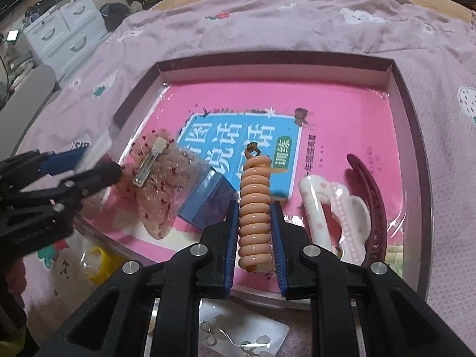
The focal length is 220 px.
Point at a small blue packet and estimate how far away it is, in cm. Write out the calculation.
Location: (202, 197)
Edge pixels: (192, 225), (227, 179)
Apparent size = √((227 - 192)² + (225 - 179)²) = 58 px
Actual size ≈ 4.1 cm
Distance = focal length × actual size / apparent size = 220 × 4.1 / 58 = 15.6 cm
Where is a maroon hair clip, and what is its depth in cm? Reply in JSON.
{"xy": [369, 190], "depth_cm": 12.7}
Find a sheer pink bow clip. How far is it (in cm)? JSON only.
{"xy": [155, 172], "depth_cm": 17.6}
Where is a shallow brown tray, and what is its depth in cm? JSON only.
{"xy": [414, 147], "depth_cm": 14.2}
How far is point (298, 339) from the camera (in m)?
0.106
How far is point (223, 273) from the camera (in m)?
0.069
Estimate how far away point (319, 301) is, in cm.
5.2
